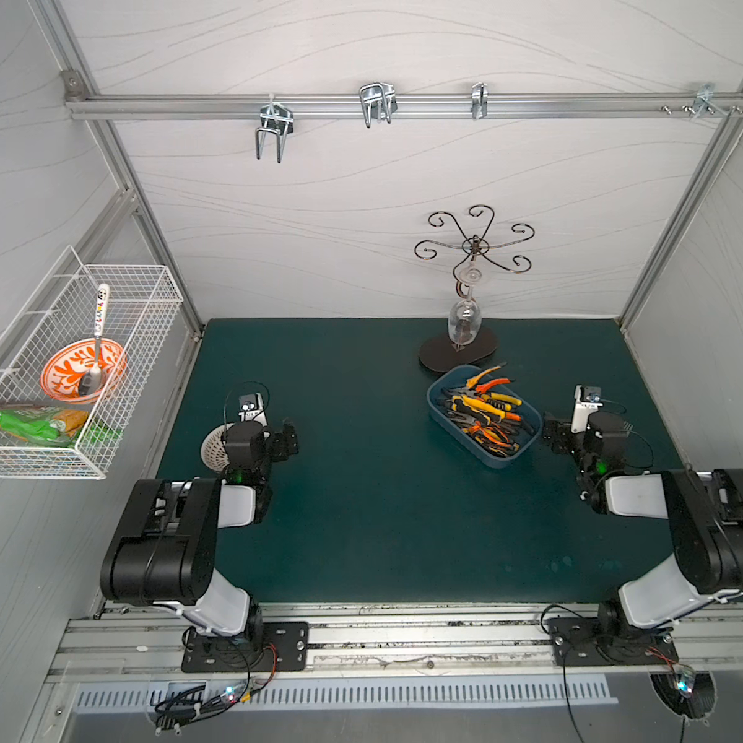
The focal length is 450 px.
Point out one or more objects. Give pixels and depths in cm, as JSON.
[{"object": "black metal glass stand", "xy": [438, 356], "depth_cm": 115.2}, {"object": "clear wine glass", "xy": [464, 320], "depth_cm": 100.9}, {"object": "white handled utensil", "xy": [97, 373], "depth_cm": 68.4}, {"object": "aluminium base rail", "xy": [344, 643], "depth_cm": 76.3}, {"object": "green plastic package", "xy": [69, 426], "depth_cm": 57.0}, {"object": "white wire basket", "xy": [62, 386], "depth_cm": 67.7}]
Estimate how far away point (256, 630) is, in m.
0.671
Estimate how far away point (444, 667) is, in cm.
73.6
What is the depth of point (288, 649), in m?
0.744
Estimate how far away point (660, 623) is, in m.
0.610
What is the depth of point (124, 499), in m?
0.938
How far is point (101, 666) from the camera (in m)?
0.741
